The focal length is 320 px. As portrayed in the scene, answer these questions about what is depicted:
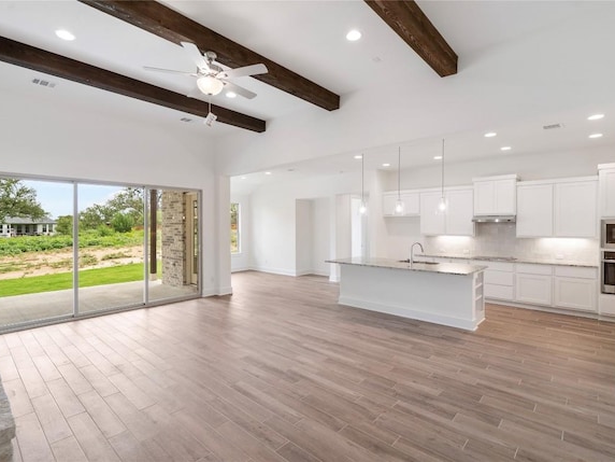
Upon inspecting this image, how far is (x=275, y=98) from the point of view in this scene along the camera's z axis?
506 cm

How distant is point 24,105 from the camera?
4783mm

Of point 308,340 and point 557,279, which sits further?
point 557,279

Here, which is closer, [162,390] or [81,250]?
[162,390]

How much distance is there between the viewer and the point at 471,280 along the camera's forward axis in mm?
4828

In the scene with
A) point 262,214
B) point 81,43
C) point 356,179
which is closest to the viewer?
point 81,43

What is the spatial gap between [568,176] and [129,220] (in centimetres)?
819

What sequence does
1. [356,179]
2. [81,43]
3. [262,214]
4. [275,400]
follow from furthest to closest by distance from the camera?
[262,214], [356,179], [81,43], [275,400]

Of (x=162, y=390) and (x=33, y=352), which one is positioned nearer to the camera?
(x=162, y=390)

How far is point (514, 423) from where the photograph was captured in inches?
101

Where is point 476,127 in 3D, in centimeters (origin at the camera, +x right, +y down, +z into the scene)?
(199, -121, 386)

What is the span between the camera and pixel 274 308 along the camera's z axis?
238 inches

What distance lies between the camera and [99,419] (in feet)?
8.42

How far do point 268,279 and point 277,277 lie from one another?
1.45 feet

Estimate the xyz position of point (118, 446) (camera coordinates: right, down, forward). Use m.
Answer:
(-1.34, 1.52, 2.26)

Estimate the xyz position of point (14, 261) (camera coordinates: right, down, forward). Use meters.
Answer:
(-4.52, 0.46, 4.89)

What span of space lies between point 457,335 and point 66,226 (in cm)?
633

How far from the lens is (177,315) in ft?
18.5

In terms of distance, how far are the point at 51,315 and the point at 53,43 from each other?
414cm

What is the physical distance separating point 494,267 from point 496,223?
1.03 meters

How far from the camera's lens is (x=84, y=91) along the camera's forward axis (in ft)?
15.1

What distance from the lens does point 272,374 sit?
3.37m

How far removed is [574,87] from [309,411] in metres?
4.00
